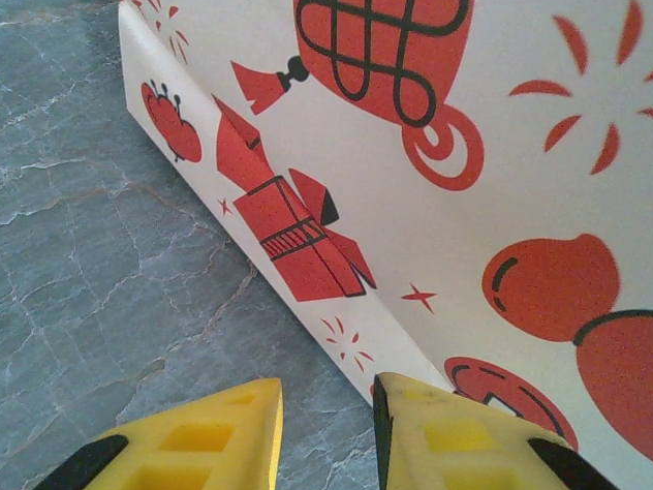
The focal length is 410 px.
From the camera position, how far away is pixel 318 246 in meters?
0.11

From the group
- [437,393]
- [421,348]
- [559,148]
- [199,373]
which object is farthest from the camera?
[199,373]

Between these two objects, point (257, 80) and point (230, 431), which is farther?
point (257, 80)

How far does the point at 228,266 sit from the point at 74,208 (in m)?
0.07

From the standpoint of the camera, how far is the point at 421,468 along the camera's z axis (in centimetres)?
5.6

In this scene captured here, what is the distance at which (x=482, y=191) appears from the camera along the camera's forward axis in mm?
66

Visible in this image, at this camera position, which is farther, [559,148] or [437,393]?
[437,393]

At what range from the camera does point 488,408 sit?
0.07 m

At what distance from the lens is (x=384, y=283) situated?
0.10 m

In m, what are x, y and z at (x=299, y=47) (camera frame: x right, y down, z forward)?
(-0.005, -0.037, 0.076)

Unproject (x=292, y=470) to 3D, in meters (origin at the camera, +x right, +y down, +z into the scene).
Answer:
(-0.013, 0.087, 0.155)

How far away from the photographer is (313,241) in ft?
0.37

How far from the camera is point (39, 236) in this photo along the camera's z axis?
160mm

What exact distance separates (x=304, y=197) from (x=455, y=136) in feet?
0.16

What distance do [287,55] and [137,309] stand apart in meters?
0.12

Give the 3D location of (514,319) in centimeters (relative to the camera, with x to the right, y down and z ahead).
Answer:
(3.6, 1.4, 7.7)

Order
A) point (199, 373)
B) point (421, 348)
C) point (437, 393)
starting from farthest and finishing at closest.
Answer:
point (199, 373) > point (421, 348) > point (437, 393)

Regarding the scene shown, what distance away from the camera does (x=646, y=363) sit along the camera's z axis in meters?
0.06

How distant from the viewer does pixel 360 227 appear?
3.74 inches

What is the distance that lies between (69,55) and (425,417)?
0.22 metres

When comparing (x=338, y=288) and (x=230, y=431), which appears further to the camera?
(x=338, y=288)

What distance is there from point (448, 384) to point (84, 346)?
0.429 ft

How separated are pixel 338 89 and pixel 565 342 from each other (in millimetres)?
61
